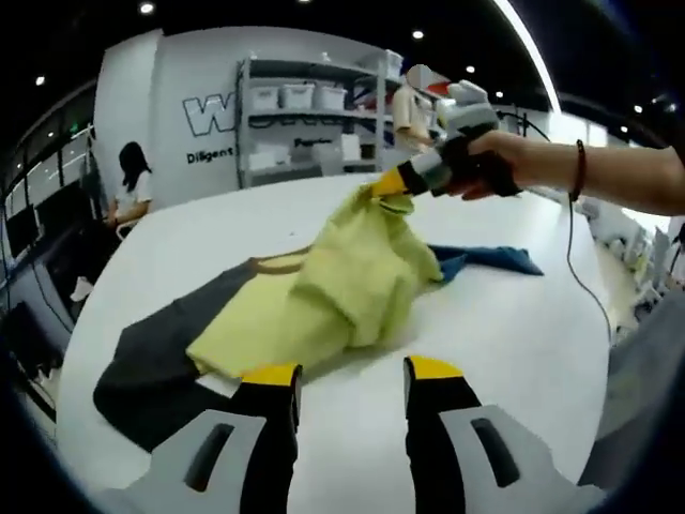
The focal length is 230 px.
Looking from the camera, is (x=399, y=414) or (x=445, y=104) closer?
(x=399, y=414)

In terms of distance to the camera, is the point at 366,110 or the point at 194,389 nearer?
the point at 194,389

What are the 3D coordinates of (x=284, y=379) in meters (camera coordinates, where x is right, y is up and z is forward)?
(-0.027, -0.052, 0.084)

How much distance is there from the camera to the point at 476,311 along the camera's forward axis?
252 mm

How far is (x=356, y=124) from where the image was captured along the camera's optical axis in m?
2.828

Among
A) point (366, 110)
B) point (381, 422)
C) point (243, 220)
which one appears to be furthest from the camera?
point (366, 110)

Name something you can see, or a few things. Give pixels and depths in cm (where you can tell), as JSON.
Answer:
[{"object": "person", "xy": [413, 102], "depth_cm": 136.7}, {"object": "blue sleeve", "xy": [486, 257], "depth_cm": 35.2}, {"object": "white table", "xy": [514, 321], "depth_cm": 22.8}, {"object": "dark grey sleeve", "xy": [150, 369]}]

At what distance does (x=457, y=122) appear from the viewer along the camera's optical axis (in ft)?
0.661

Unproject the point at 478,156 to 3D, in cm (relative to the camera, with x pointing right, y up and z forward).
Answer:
(14.8, 11.2, 20.8)

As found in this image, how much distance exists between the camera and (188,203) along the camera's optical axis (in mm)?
740

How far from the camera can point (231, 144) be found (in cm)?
204.9

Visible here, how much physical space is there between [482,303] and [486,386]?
132 mm

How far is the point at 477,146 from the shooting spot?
0.199 meters

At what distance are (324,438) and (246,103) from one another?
2.109 meters

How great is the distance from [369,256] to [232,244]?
0.312m

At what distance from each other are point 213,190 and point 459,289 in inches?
101.12

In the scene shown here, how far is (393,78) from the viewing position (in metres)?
2.125

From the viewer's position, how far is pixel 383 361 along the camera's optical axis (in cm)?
19.6
